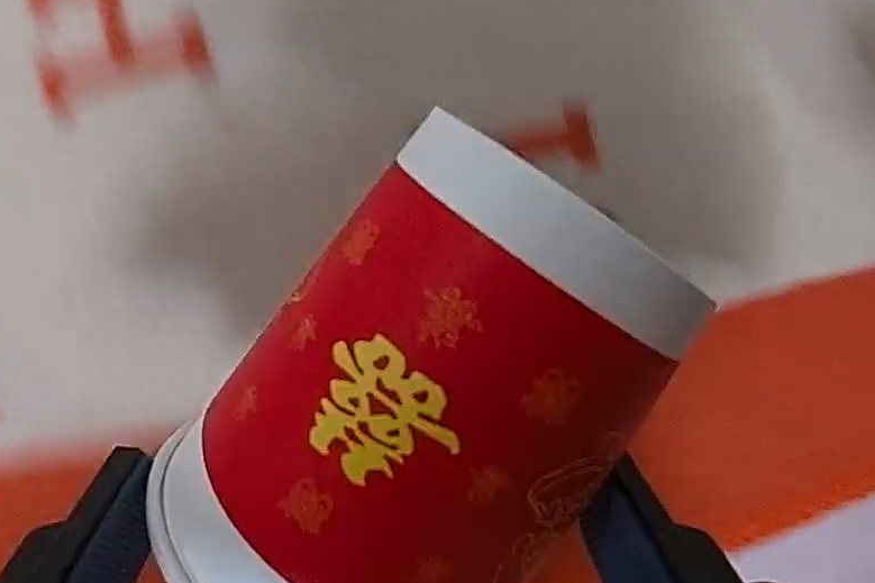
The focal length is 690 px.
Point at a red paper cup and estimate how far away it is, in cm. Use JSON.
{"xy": [466, 361], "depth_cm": 7.8}
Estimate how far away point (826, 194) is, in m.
0.17
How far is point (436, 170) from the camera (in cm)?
8.3
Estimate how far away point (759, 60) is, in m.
0.17
